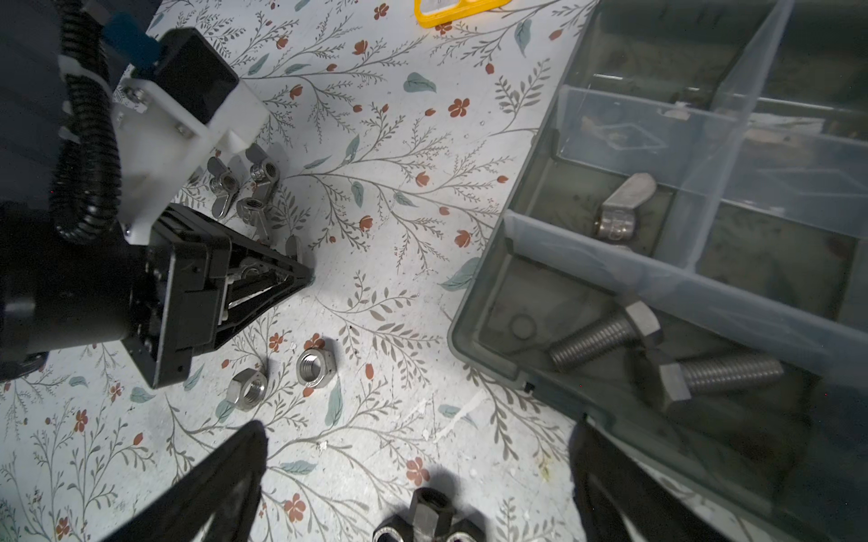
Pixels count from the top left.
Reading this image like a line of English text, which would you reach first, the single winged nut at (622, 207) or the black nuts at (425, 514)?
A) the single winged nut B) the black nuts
B
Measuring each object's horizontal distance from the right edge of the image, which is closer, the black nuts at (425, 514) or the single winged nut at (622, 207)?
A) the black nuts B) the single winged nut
B
